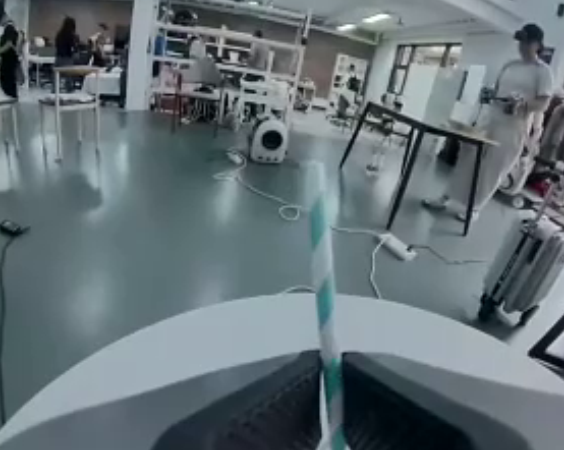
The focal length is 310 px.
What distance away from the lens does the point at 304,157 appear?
325.1cm

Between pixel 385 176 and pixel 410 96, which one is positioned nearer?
pixel 385 176

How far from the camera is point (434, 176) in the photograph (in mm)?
3639

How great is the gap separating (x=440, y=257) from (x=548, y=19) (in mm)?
4509

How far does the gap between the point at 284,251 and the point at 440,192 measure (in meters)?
2.287

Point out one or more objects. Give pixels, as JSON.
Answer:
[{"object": "teal-striped straw", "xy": [322, 288]}]

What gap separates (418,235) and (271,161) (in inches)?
58.61

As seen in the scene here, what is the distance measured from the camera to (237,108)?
3.822 metres

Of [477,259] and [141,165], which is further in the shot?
[141,165]

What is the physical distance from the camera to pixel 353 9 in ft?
16.251

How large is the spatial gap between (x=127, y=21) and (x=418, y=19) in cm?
658.7

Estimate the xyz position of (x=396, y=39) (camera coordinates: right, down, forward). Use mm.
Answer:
(2226, -3762, 5239)

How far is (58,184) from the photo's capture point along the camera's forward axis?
1897 mm

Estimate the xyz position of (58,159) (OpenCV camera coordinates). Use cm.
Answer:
(-184.3, -49.2, 224.6)

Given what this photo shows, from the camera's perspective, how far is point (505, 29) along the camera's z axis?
357.5 centimetres

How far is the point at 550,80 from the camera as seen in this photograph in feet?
5.050

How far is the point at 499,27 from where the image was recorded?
3.593 m

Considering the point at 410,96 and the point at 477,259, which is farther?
the point at 410,96
